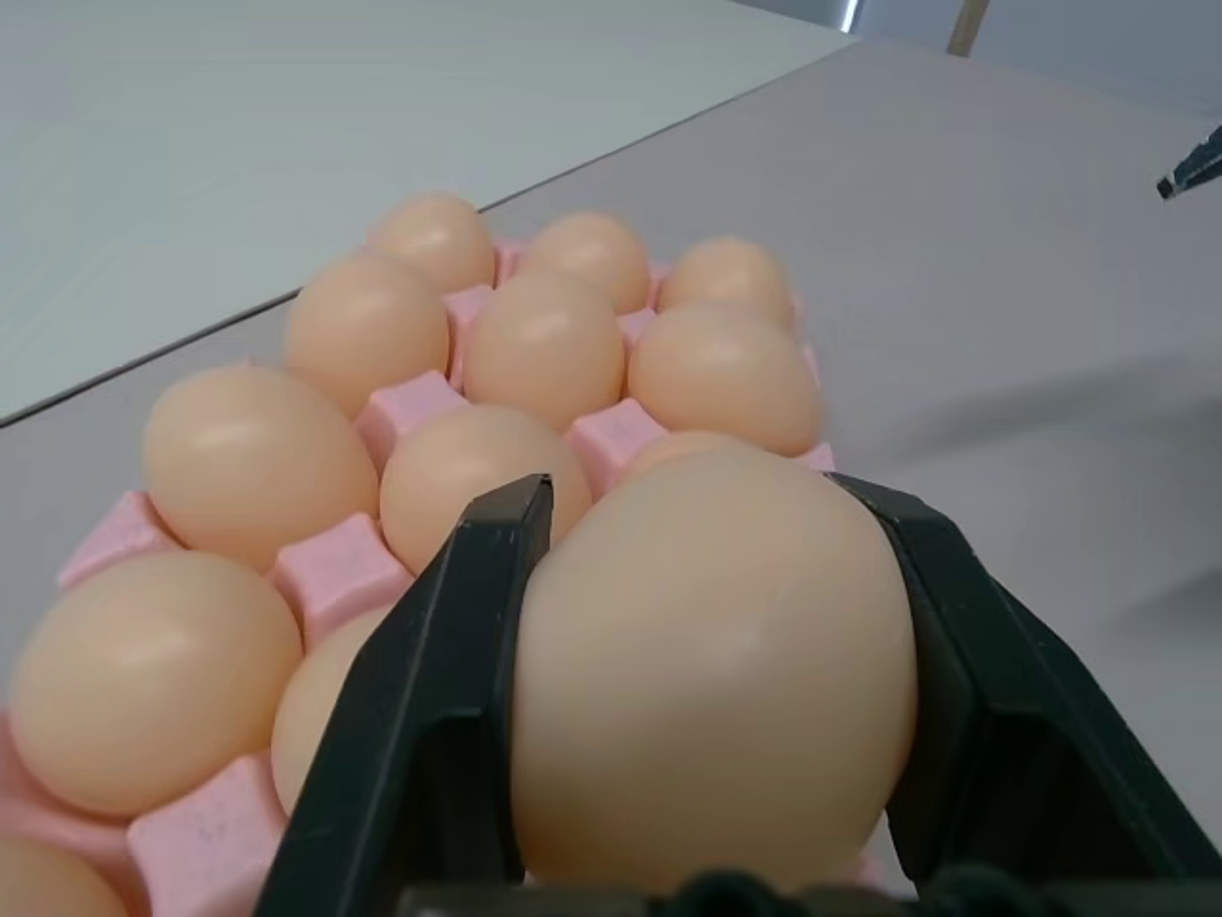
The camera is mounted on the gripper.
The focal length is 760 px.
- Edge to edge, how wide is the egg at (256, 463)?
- Roughly 0.036 m.
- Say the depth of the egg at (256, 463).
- Estimated at 0.133 m.
